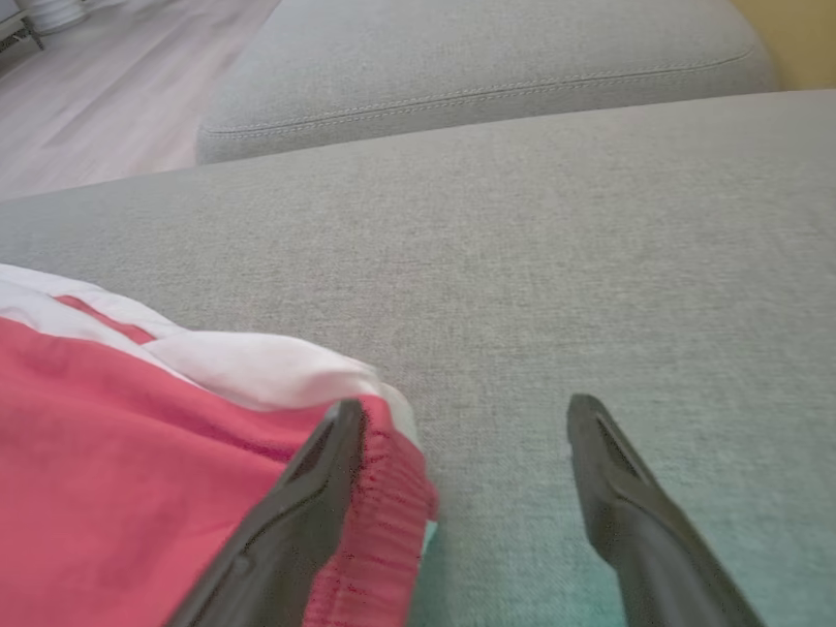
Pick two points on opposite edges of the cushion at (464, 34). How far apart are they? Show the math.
True size ~ 49.1 cm
Opposite edges: (234, 64), (726, 1)
Size in the image = sqrt((726 - 234)**2 + (64 - 1)**2) = 496 px
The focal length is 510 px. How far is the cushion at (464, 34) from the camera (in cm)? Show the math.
Depth = focal length * true size / size in the image = 510 * 49.1 / 496 = 50.5 cm
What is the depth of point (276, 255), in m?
0.224
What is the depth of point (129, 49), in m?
2.015
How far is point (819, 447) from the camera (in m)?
0.138
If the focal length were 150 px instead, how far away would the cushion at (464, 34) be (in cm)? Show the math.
Depth = focal length * true size / size in the image = 150 * 49.1 / 496 = 14.8 cm
